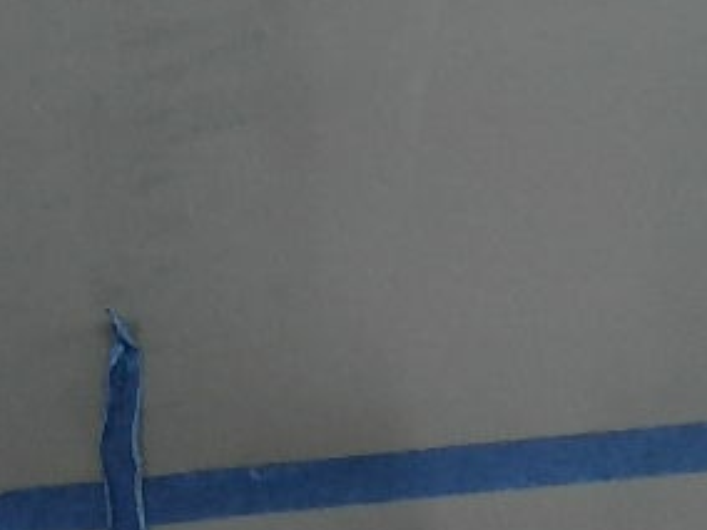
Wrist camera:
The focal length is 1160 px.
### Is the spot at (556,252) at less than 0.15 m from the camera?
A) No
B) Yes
A

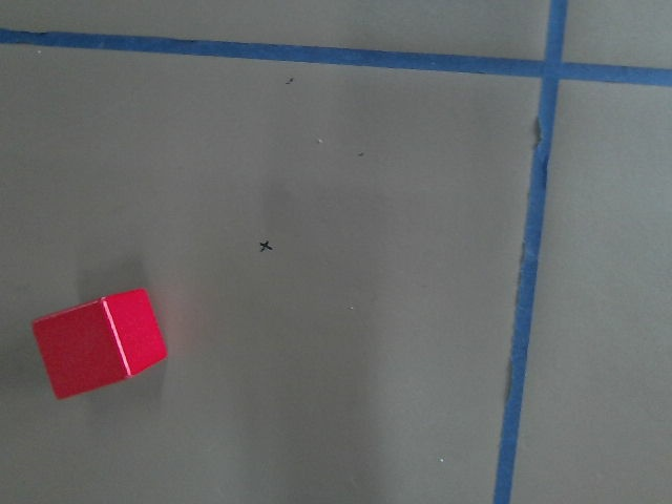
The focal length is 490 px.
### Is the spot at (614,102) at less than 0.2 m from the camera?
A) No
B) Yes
A

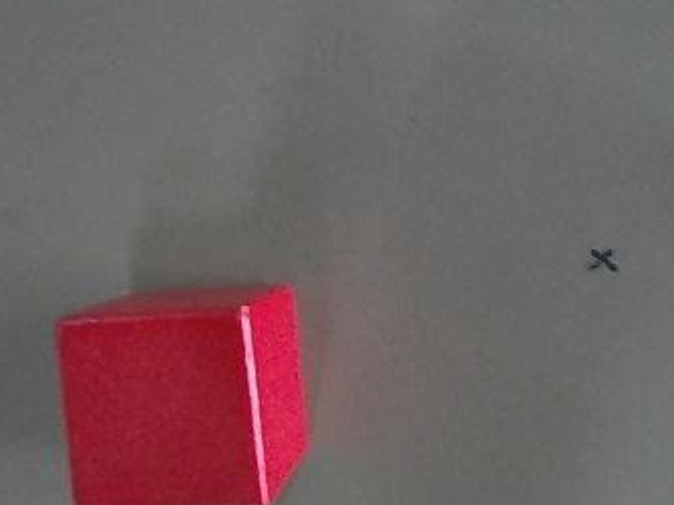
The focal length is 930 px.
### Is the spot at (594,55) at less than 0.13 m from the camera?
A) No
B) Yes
A

